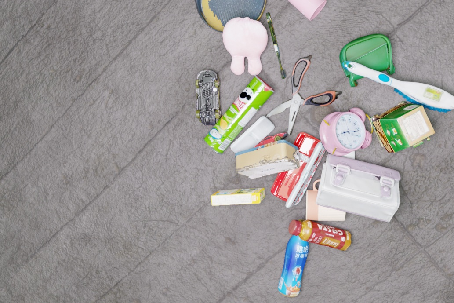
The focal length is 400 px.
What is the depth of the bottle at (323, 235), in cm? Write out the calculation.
Endpoints: (289, 226), (351, 241)
Real size ≈ 17.6 cm
Size in the image = √((351 − 289)² + (241 − 226)²) = 64 px
Depth = focal length × real size ÷ size in the image = 400 × 17.6 ÷ 64 = 110.0 cm
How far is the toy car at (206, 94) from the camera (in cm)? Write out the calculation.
Endpoints: (207, 69), (208, 125)
Real size ≈ 15.8 cm
Size in the image = √((208 − 207)² + (125 − 69)²) = 56 px
Depth = focal length × real size ÷ size in the image = 400 × 15.8 ÷ 56 = 112.9 cm
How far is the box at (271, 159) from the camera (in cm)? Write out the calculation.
Endpoints: (235, 166), (298, 150)
Real size ≈ 17.4 cm
Size in the image = √((298 − 235)² + (166 − 150)²) = 65 px
Depth = focal length × real size ÷ size in the image = 400 × 17.4 ÷ 65 = 107.1 cm
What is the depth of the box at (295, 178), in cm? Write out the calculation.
Endpoints: (319, 140), (285, 207)
Real size ≈ 20.6 cm
Size in the image = √((319 − 285)² + (207 − 140)²) = 75 px
Depth = focal length × real size ÷ size in the image = 400 × 20.6 ÷ 75 = 109.9 cm
